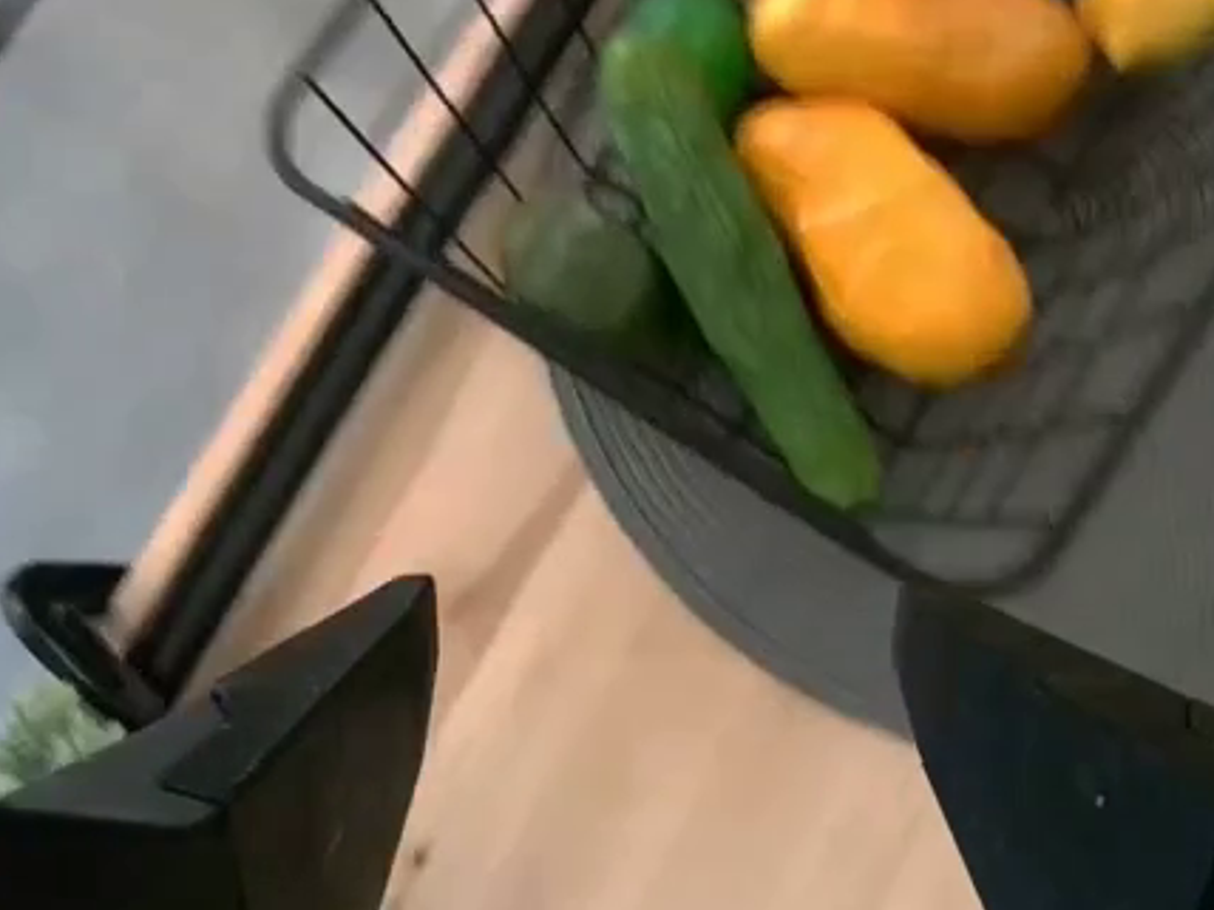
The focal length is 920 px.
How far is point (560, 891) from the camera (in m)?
0.315
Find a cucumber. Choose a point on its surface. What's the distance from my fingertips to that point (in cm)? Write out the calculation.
Where the fingertips would meet: at (687, 625), depth ≈ 11.0 cm
Cucumber: at (713, 233), depth ≈ 28.5 cm
Forward = object depth - fingertip depth = 28.5 - 11.0 = 17.5 cm
Right of the fingertips ≈ 2.5 cm
Down from the fingertips ≈ -9.1 cm
Total distance = √(forward² + right² + down²) = √(17.5² + 2.5² + (-9.1)²) = 19.9 cm
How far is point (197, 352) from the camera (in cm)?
132.7
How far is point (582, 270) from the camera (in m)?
0.304
